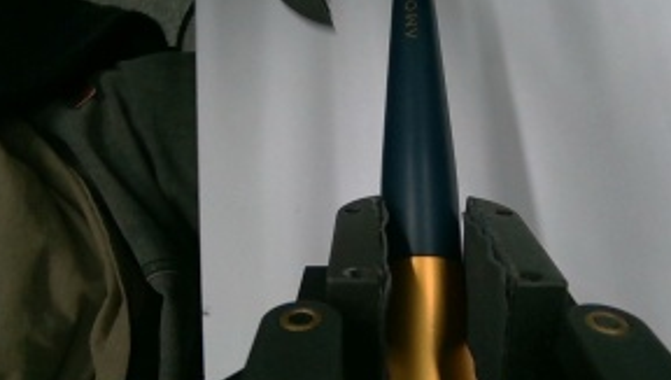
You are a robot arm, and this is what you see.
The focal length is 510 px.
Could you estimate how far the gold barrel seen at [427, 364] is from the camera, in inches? That's 3.1in.
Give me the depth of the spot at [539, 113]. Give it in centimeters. 22.1cm or so.
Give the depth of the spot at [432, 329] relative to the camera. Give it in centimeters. Depth: 8.1cm.
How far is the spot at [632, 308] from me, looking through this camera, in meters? The camera is 0.188m from the spot at [632, 308].
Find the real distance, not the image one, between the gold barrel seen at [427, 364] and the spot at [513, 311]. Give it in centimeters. 1.9cm or so.
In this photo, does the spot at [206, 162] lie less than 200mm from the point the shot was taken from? nope
